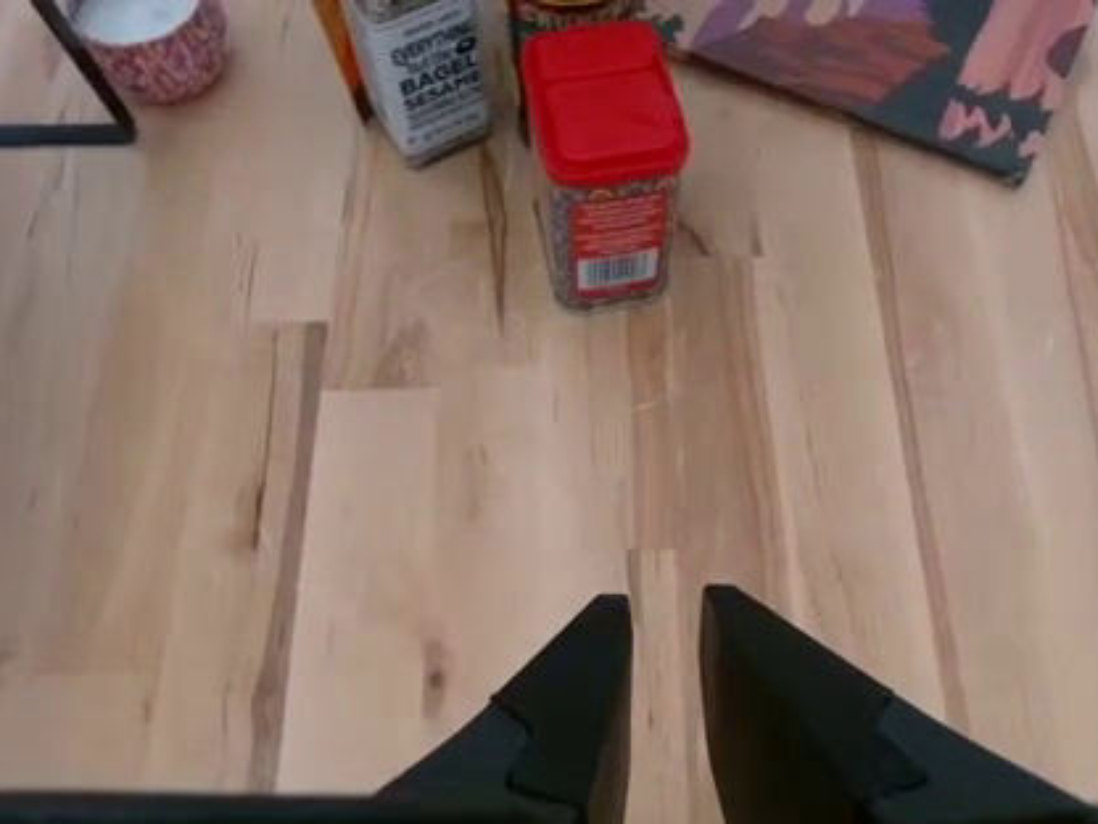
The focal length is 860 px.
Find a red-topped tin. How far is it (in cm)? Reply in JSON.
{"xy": [608, 130], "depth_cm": 27.5}
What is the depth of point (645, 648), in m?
0.294
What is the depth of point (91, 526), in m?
0.310
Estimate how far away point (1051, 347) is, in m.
0.339
